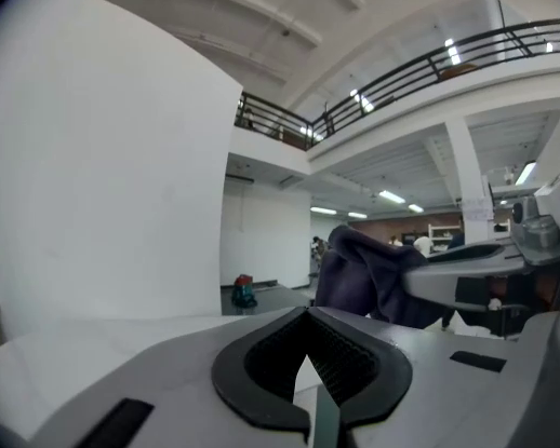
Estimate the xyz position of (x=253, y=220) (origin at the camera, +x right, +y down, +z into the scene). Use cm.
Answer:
(-59.3, -7.3, 366.6)

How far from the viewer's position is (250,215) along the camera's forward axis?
363.8 cm

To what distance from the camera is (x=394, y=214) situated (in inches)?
199.78

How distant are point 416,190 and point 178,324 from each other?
5.183 meters

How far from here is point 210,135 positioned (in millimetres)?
741

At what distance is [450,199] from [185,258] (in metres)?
6.573

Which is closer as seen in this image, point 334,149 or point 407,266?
point 407,266

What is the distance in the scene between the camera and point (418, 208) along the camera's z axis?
4.342m

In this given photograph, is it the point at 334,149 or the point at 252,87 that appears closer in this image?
the point at 334,149

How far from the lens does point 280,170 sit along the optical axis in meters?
2.826

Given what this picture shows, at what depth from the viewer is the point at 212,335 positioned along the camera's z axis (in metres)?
0.071

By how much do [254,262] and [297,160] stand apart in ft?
7.678

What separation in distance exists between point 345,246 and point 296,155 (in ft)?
9.877

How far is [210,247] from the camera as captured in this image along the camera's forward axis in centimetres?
72.1

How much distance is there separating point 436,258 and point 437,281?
5.0 cm

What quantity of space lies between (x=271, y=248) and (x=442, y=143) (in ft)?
12.823

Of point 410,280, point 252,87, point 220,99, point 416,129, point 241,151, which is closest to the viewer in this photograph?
point 410,280

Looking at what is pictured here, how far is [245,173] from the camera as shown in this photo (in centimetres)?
350.0

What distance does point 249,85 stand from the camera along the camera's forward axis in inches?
151.54

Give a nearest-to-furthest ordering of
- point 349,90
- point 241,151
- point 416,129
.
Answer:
point 416,129 → point 241,151 → point 349,90

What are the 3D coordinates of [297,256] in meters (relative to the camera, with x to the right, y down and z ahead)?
(0.454, 0.845, 4.169)

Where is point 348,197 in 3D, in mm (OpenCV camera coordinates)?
(2106, -853, 4729)

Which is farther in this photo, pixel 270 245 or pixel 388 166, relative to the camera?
pixel 270 245
